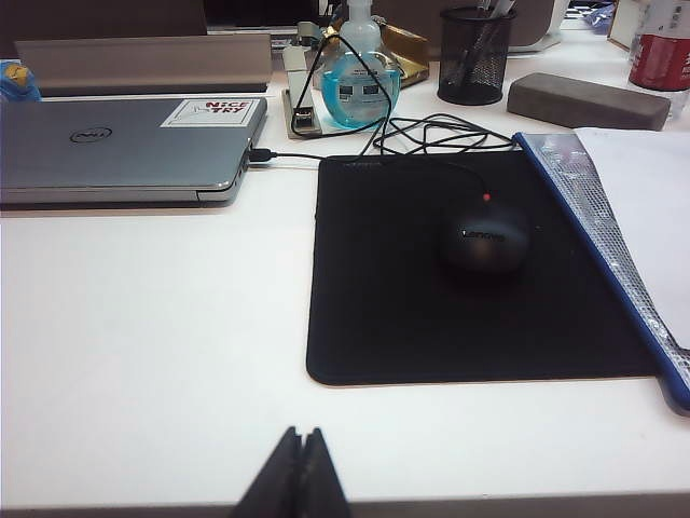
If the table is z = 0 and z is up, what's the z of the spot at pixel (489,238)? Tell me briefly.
Its height is 1in.
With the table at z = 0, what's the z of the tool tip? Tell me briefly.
The drop is 5in.
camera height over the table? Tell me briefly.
It's 8in up.
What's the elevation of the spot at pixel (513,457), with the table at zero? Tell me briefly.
It's 0in up.
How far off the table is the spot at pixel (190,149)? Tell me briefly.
It's 1in up.
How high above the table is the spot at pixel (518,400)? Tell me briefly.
Its height is 0in.
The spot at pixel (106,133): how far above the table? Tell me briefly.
It's 1in up.
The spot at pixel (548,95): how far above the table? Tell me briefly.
Its height is 1in.
